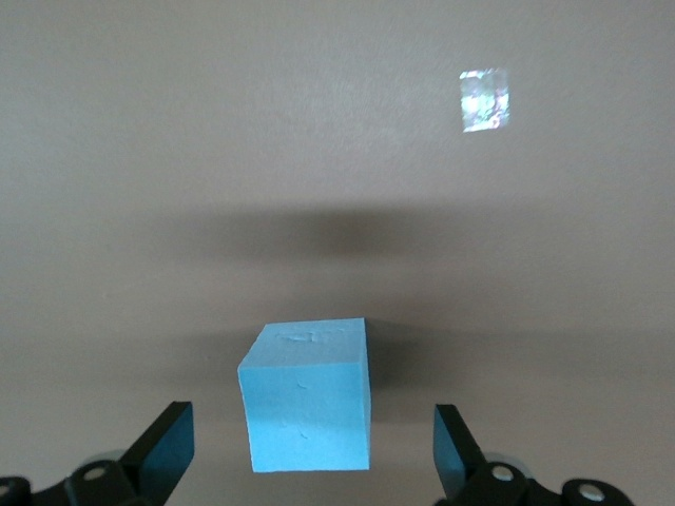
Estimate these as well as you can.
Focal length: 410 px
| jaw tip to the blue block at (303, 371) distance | 0.026 meters |
